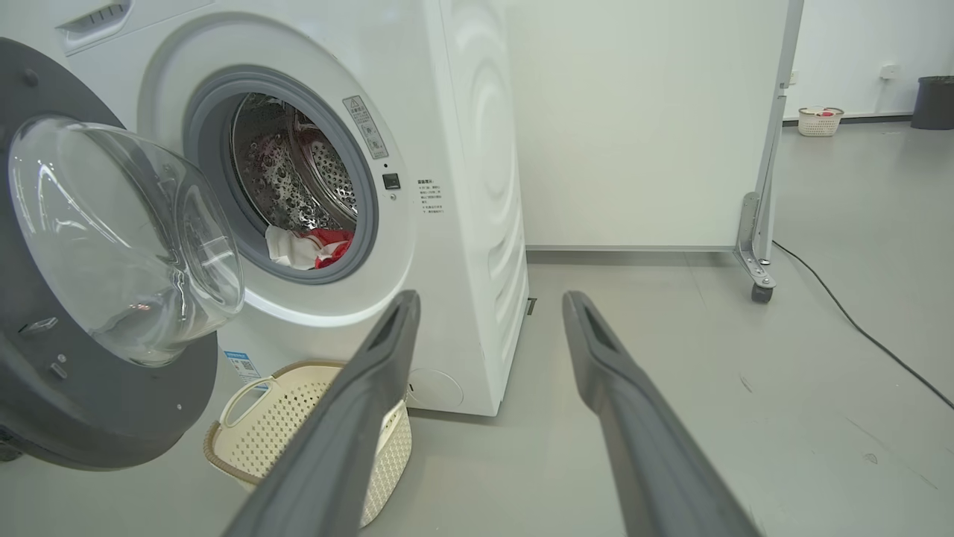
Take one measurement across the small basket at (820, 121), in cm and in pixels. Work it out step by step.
Real size ≈ 25.1 cm
Edge pixels: (798, 121), (839, 121)
Apparent size = 839 - 798 = 41 px
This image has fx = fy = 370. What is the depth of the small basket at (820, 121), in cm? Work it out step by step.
Distance = focal length · real size / apparent size = 370 · 25.1 / 41 = 226.5 cm
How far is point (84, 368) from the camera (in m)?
0.31
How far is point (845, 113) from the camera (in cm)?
240.4
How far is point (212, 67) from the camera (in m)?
0.48
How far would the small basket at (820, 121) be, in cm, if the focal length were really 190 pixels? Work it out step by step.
Distance = focal length · real size / apparent size = 190 · 25.1 / 41 = 116.3 cm
